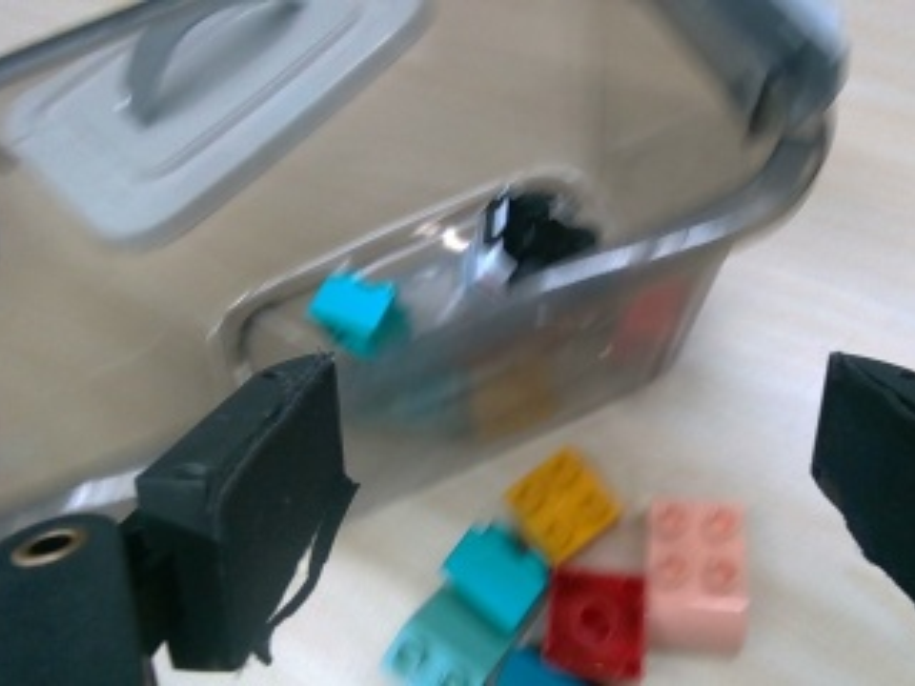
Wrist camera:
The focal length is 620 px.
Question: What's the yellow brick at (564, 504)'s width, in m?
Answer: 0.034

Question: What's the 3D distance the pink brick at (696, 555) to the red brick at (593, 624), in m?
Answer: 0.041

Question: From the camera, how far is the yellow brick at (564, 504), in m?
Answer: 0.220

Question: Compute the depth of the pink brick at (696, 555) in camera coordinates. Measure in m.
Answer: 0.207

